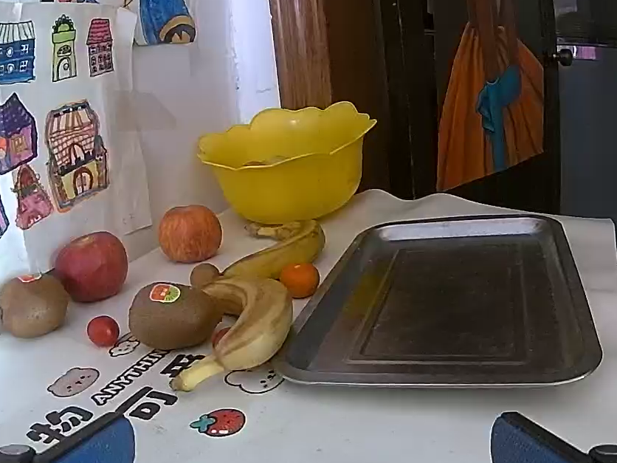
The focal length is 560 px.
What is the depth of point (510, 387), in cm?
28.8
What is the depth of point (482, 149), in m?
1.160
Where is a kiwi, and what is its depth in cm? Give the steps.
Pixel: (168, 317)
Edges: (129, 316), (222, 316)
Span in pixels = 222 − 129 = 93 px
True span ≈ 6.8 cm
Depth = focal length × true span ÷ span in pixels = 560 × 6.8 ÷ 93 = 40.9 cm
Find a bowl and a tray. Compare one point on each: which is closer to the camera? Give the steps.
Bowl: at (296, 163), depth ≈ 57.3 cm
Tray: at (472, 300), depth ≈ 41.7 cm
Compare the depths: 41.7 < 57.3
Closer to the camera: tray
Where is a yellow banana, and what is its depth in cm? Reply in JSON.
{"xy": [263, 303], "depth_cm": 36.3}
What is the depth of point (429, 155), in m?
1.014
